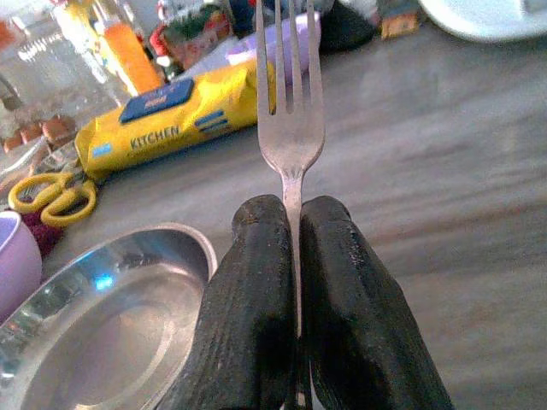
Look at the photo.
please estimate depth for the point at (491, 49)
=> Somewhere near 31.5 centimeters.
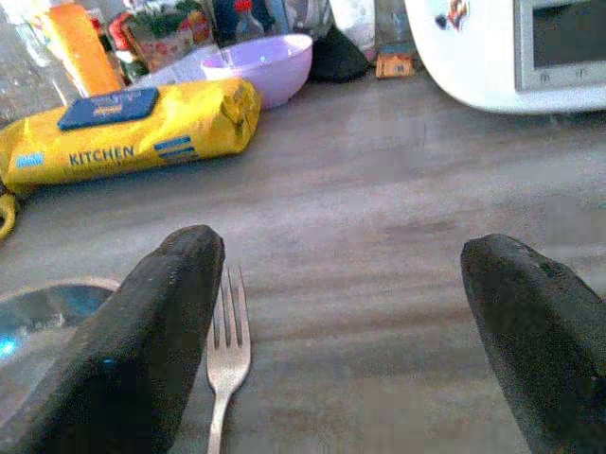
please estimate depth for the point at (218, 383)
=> Somewhere near 17.8 centimeters.
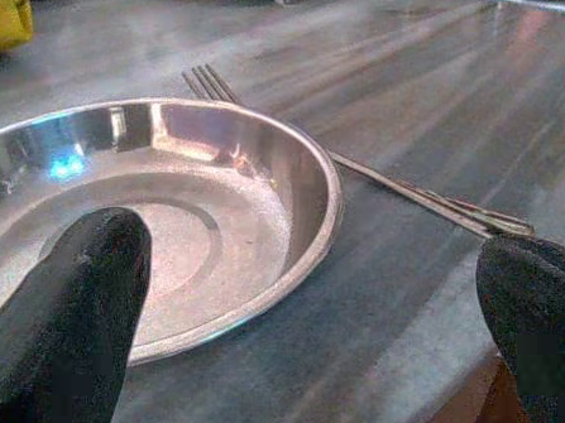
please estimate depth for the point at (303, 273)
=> Somewhere near 15.3 centimeters.
